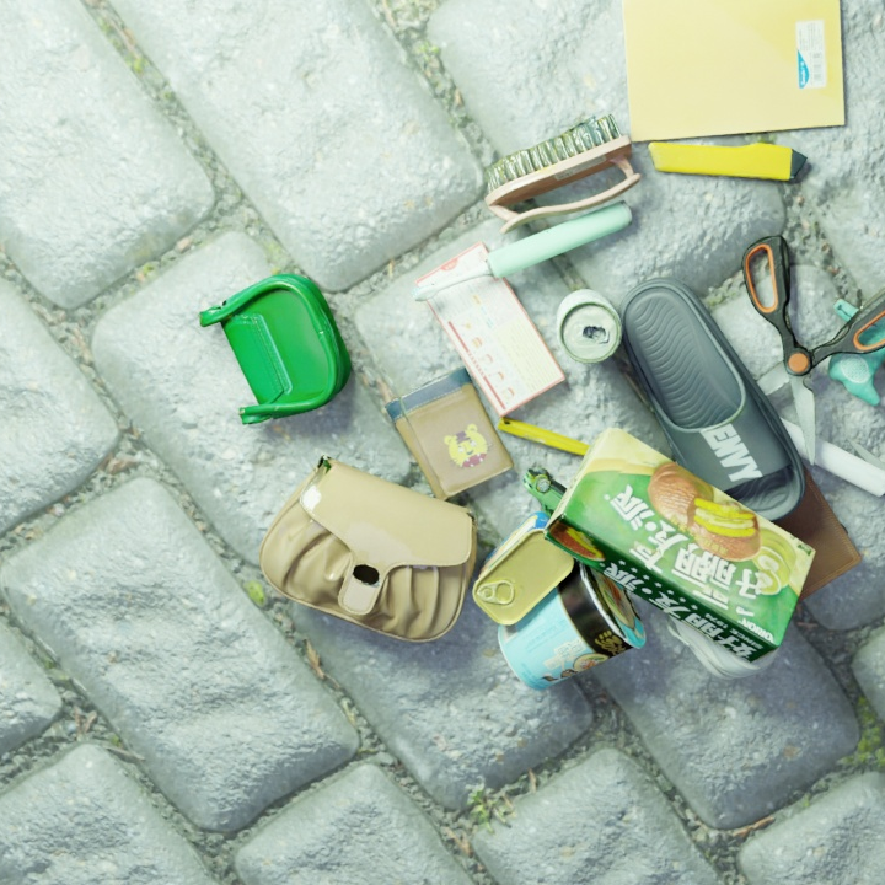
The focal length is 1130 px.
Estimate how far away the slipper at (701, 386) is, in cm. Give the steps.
Opposite edges: (632, 290), (780, 518)
Actual size parallel to the image plane ≈ 26.1 cm
Size in pixels = √((780 − 632)² + (518 − 290)²) = 272 px
Depth = focal length × actual size ÷ size in pixels = 1130 × 26.1 ÷ 272 = 108.4 cm
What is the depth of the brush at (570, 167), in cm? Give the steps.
Opposite edges: (488, 207), (631, 142)
Actual size parallel to the image plane ≈ 14.7 cm
Size in pixels = √((631 − 488)² + (207 − 142)²) = 157 px
Depth = focal length × actual size ÷ size in pixels = 1130 × 14.7 ÷ 157 = 105.8 cm
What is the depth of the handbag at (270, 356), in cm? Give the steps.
Opposite edges: (252, 285), (306, 412)
Actual size parallel to the image plane ≈ 13.2 cm
Size in pixels = √((306 − 252)² + (412 − 285)²) = 138 px
Depth = focal length × actual size ÷ size in pixels = 1130 × 13.2 ÷ 138 = 108.1 cm
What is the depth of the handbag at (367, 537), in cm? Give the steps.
Opposite edges: (274, 519), (468, 590)
Actual size parallel to the image plane ≈ 20.2 cm
Size in pixels = √((468 − 274)² + (590 − 519)²) = 207 px
Depth = focal length × actual size ÷ size in pixels = 1130 × 20.2 ÷ 207 = 110.3 cm
